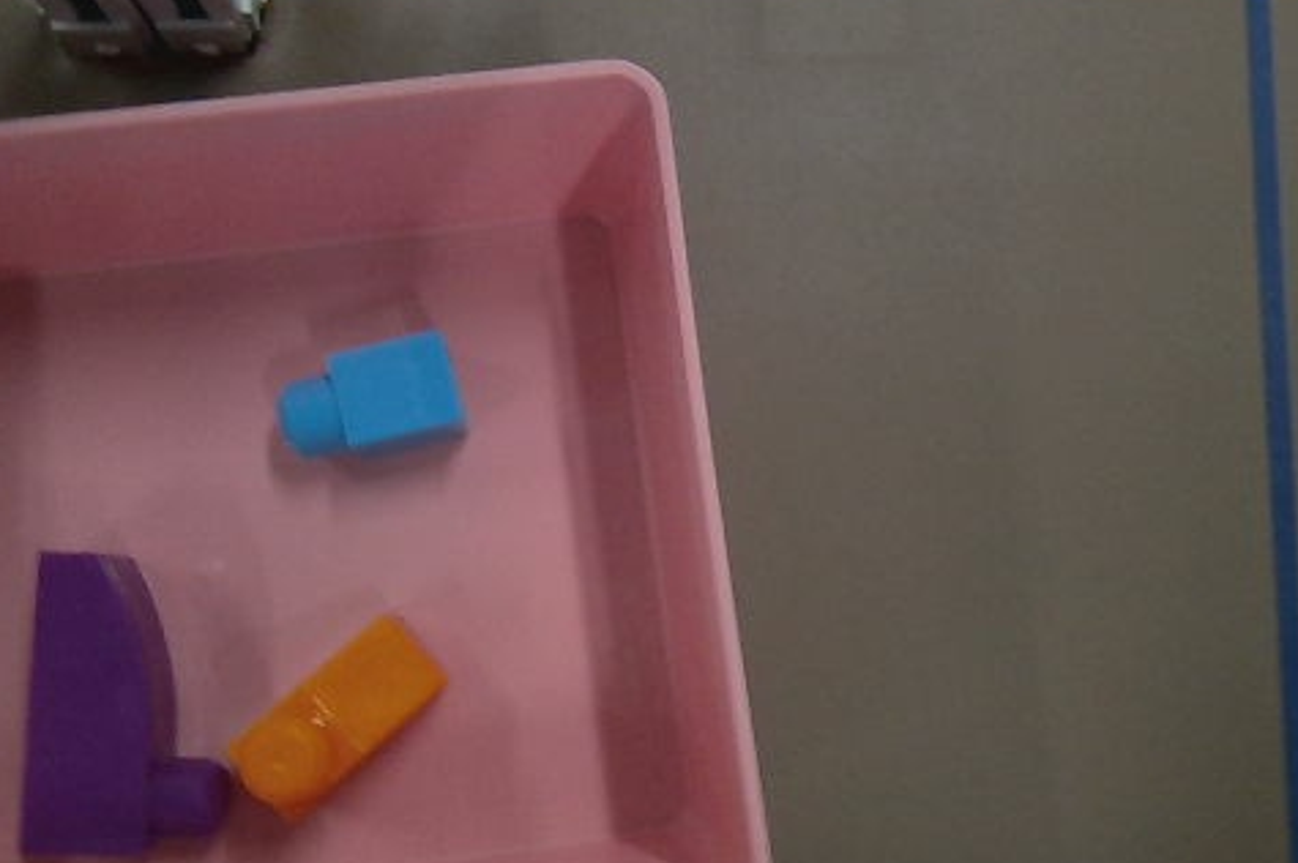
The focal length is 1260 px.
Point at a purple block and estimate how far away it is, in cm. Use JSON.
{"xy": [88, 741], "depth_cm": 39.5}
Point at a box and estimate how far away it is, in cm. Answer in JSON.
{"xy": [709, 561], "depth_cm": 35.1}
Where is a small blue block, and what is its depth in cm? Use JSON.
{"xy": [375, 397], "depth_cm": 40.9}
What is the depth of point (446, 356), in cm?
41.2
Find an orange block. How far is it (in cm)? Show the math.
Location: (342, 711)
Edges: (252, 793), (424, 645)
Size in the image = √((424 − 252)² + (793 − 645)²) = 227 px
Physical size ≈ 7.1 cm
Distance = focal length × physical size / size in the image = 1260 × 7.1 / 227 = 39.4 cm
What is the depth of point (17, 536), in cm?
42.7
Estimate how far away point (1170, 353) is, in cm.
47.0
